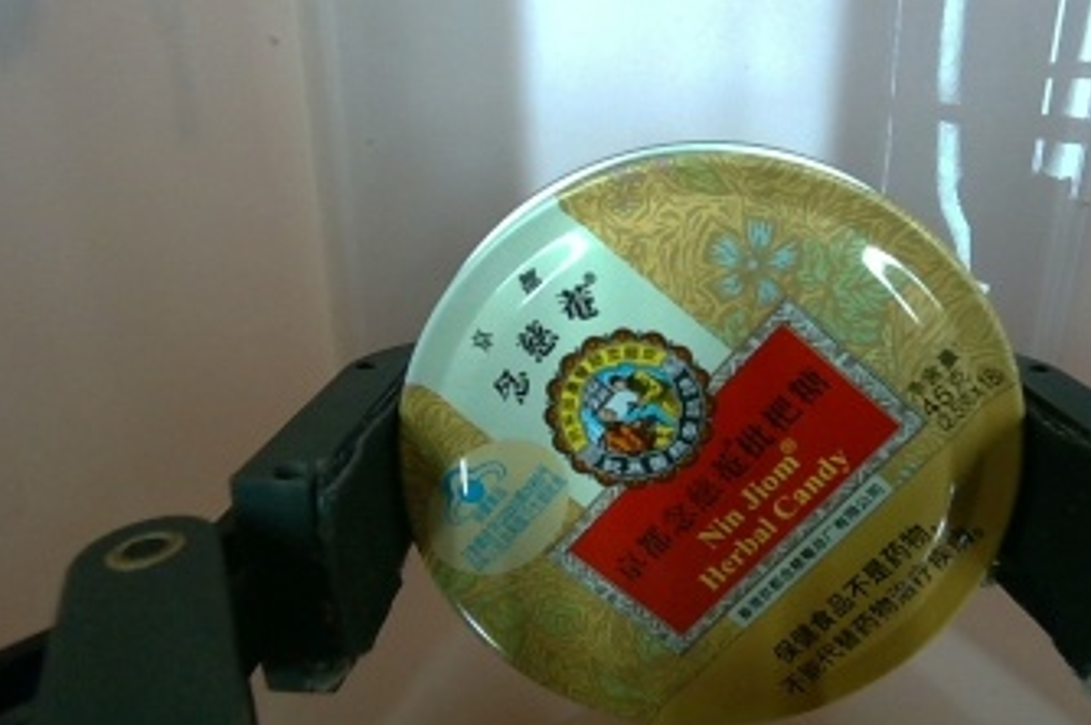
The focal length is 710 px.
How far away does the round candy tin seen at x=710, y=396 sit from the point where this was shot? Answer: 6.9cm
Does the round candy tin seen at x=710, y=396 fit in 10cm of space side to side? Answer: yes
